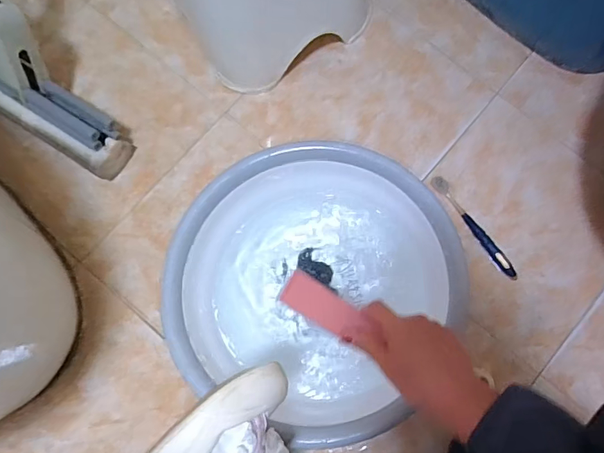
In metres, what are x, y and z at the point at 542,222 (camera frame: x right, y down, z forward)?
(0.346, -0.006, 0.600)

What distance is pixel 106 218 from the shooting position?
0.677m

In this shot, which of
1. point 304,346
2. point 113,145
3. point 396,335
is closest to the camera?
point 396,335

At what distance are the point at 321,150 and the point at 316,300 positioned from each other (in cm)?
19.6

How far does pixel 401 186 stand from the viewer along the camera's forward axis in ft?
1.709

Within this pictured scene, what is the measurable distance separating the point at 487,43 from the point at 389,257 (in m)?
0.381

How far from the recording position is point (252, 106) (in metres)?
0.701

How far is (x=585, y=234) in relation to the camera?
581 millimetres

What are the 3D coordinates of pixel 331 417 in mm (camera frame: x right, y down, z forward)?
(34, 223, 496)

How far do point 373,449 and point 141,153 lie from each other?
545 mm

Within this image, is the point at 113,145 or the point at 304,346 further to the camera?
the point at 113,145

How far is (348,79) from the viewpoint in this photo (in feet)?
2.265

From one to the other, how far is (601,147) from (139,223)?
676mm

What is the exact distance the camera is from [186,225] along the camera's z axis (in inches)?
20.77

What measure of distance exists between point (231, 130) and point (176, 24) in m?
0.200

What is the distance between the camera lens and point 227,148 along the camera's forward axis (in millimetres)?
689

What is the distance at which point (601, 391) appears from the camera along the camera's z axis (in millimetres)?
548

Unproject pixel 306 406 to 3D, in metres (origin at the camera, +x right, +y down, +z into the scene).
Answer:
(0.005, 0.214, 0.508)

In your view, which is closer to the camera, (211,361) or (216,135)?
(211,361)

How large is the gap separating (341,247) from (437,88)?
292 millimetres

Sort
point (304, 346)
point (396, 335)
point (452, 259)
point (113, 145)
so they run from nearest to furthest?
point (396, 335) < point (452, 259) < point (304, 346) < point (113, 145)

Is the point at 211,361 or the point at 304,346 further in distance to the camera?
the point at 304,346

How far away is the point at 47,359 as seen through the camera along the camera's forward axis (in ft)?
1.975
